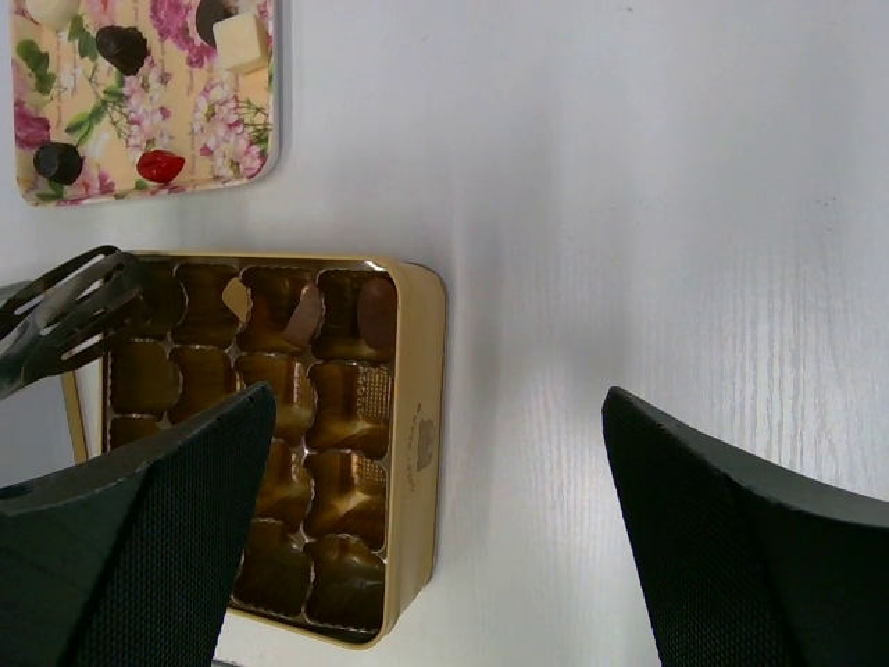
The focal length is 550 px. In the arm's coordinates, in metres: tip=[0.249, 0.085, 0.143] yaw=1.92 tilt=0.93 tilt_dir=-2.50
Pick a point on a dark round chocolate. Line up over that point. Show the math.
Dark round chocolate: at (57, 160)
Where the gripper would land: (534, 369)
Gap right in the image ≈ -0.314 m
Gap up in the image ≈ 0.130 m
Image right, in the arm's axes = (cos(yaw), sin(yaw)) = (cos(1.92), sin(1.92)) = (-0.342, 0.940)
Image up, in the arm's axes = (-sin(yaw), cos(yaw)) = (-0.940, -0.342)
Move = gap right × image right + gap up × image up = -0.314 × (-0.342, 0.940) + 0.130 × (-0.940, -0.342) = (-0.015, -0.340) m
Goal = tip + move = (0.249, 0.085) + (-0.015, -0.340) = (0.234, -0.255) m
Distance to move = √((-0.015)² + (-0.340)²) = 0.340 m
Lined up before the move (within 0.02 m)? 0.340 ≥ 0.02, so no
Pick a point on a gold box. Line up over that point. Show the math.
Gold box: at (338, 562)
Where the gripper would land: (534, 369)
Gap right in the image ≈ -0.095 m
Gap up in the image ≈ -0.100 m
Image right, in the arm's axes = (cos(yaw), sin(yaw)) = (cos(1.92), sin(1.92)) = (-0.342, 0.940)
Image up, in the arm's axes = (-sin(yaw), cos(yaw)) = (-0.940, -0.342)
Move = gap right × image right + gap up × image up = -0.095 × (-0.342, 0.940) + (-0.100) × (-0.940, -0.342) = (0.126, -0.055) m
Goal = tip + move = (0.249, 0.085) + (0.126, -0.055) = (0.375, 0.030) m
Distance to move = √(0.126² + (-0.055)²) = 0.137 m
Lined up before the move (within 0.02 m)? 0.137 ≥ 0.02, so no
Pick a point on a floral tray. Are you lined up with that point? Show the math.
Floral tray: at (186, 107)
Where the gripper would land: (534, 369)
Gap right in the image ≈ -0.215 m
Gap up in the image ≈ 0.156 m
Image right, in the arm's axes = (cos(yaw), sin(yaw)) = (cos(1.92), sin(1.92)) = (-0.342, 0.940)
Image up, in the arm's axes = (-sin(yaw), cos(yaw)) = (-0.940, -0.342)
Move = gap right × image right + gap up × image up = -0.215 × (-0.342, 0.940) + 0.156 × (-0.940, -0.342) = (-0.073, -0.255) m
Goal = tip + move = (0.249, 0.085) + (-0.073, -0.255) = (0.176, -0.170) m
Distance to move = √((-0.073)² + (-0.255)²) = 0.265 m
Lined up (within 0.02 m)? 0.265 ≥ 0.02, so no
